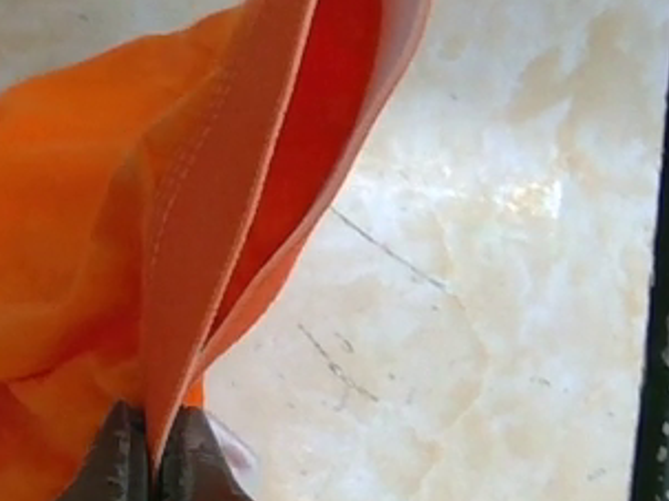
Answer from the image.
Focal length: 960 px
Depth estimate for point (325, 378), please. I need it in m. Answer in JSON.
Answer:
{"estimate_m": 0.287}
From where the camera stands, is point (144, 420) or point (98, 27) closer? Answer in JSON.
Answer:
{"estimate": "point (144, 420)"}
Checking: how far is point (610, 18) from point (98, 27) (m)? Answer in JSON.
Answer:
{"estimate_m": 0.164}
